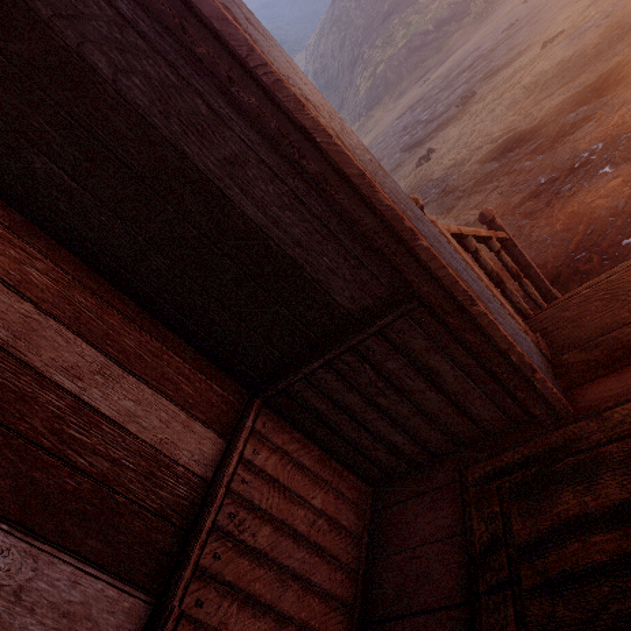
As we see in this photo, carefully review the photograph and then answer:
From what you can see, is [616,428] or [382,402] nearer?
[616,428]

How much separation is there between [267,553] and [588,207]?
4304 millimetres

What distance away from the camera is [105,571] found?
141 centimetres

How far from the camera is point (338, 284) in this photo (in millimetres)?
1681

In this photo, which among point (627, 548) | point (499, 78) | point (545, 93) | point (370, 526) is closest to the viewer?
point (627, 548)

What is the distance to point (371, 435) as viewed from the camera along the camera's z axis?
2110mm

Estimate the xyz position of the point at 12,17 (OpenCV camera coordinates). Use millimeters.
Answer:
(-894, -894, 1366)

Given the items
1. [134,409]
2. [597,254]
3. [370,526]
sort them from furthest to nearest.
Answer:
1. [597,254]
2. [370,526]
3. [134,409]

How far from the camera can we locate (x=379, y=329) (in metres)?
1.72

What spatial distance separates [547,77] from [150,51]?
8.58 metres

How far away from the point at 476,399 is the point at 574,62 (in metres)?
8.00

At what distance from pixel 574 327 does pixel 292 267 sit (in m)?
1.37

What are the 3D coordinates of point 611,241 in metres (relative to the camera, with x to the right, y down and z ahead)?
(2.60, -0.65, 3.59)

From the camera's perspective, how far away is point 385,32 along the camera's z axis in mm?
26836

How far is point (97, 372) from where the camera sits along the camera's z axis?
1.70 meters

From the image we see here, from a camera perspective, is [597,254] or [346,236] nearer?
[346,236]

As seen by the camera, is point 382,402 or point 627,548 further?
point 382,402

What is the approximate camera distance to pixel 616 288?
193cm

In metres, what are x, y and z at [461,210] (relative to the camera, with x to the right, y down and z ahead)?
(2.27, -1.63, 6.49)

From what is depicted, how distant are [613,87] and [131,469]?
7.06 metres

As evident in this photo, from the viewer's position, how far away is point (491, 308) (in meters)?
1.68

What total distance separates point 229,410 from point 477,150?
297 inches

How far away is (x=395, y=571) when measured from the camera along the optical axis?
6.25 feet
